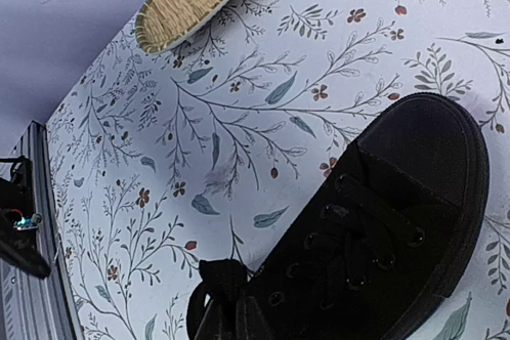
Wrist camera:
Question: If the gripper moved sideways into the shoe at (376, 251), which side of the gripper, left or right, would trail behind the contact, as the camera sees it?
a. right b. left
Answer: b.

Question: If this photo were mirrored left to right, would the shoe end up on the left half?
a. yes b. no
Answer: a.

